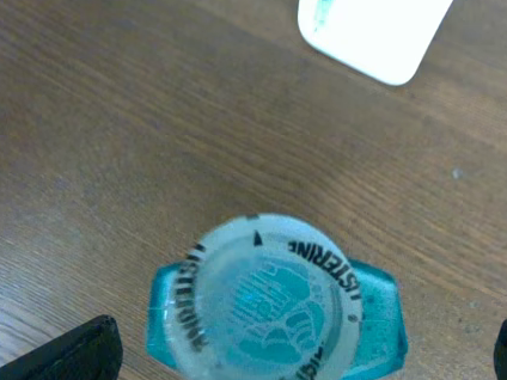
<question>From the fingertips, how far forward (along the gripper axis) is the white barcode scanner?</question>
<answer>0.191 m</answer>
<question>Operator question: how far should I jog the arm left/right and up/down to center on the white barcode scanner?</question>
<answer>0.038 m right / 0.070 m up</answer>
